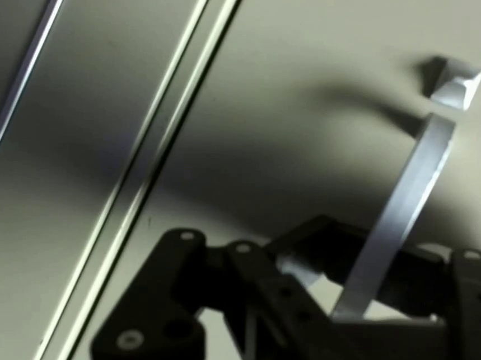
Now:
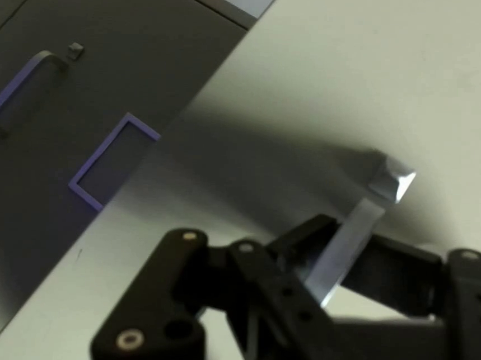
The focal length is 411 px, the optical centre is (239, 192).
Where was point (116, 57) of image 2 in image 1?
out of view
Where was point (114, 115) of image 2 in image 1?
out of view
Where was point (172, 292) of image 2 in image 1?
on the gripper
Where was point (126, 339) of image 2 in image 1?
on the gripper
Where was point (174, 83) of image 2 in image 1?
out of view
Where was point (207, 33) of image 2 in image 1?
out of view
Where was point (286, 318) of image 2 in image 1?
on the gripper
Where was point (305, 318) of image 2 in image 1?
on the gripper
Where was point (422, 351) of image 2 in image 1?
on the gripper
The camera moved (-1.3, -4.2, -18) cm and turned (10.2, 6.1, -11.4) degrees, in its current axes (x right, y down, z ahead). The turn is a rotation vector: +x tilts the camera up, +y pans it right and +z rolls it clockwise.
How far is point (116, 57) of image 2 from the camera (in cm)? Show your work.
Match in image 1: out of view, so can't triangulate
Depth ~ 40.4 cm
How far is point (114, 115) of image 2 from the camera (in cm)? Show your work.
Match in image 1: out of view, so can't triangulate
Depth ~ 39.9 cm
